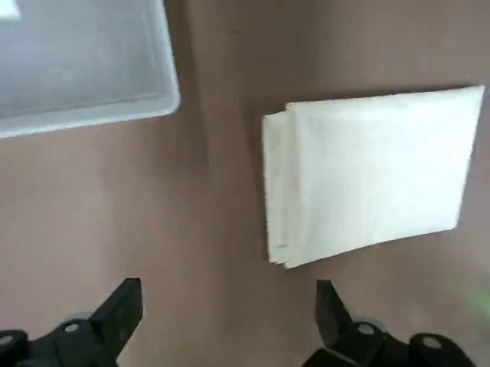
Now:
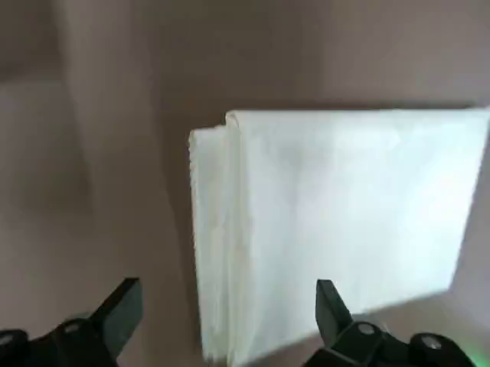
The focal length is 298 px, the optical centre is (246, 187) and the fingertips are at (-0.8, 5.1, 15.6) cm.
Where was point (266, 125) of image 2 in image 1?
[311, 110]
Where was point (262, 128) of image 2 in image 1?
[308, 112]
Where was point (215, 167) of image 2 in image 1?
[278, 137]
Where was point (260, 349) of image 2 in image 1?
[308, 259]
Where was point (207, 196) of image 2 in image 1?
[274, 155]
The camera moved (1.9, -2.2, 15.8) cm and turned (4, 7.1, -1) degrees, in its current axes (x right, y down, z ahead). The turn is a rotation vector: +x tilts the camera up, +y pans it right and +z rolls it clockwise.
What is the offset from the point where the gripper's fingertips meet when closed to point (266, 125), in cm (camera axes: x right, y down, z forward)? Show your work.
Same point in image 1: (311, 110)
Lens distortion: small
Corrected for the turn = (311, 110) rotated by (-4, -7.1, 1) degrees = (274, 134)
Parallax in y = 134 - 125 = 9 px, too small to triangulate
Depth ≈ 24.6 cm
Right of the camera = (x - centre x) × depth / focal length = (266 - 246) × 24.6 / 298 = 1.7 cm
Down from the camera = (y - centre y) × depth / focal length = (125 - 187) × 24.6 / 298 = -5.1 cm
From the fingertips = (right, down, depth) - fingertips = (1.7, -5.1, 24.6) - (-0.8, 5.1, 15.6) = (2.5, -10.2, 9.0) cm
Between the fingers? no
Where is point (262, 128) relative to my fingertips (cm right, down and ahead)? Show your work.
Same point in image 1: (308, 112)
Lens distortion: small
Corrected for the turn = (308, 112) rotated by (-4, -7.1, 1) degrees = (271, 136)
Parallax in x = 271 - 262 = 9 px, too small to triangulate
Depth ≈ 24.4 cm
Right of the camera = (x - centre x) × depth / focal length = (262 - 246) × 24.4 / 298 = 1.3 cm
Down from the camera = (y - centre y) × depth / focal length = (128 - 187) × 24.4 / 298 = -4.8 cm
From the fingertips = (right, down, depth) - fingertips = (1.3, -4.8, 24.4) - (-0.8, 5.1, 15.6) = (2.1, -9.9, 8.8) cm
Between the fingers? no
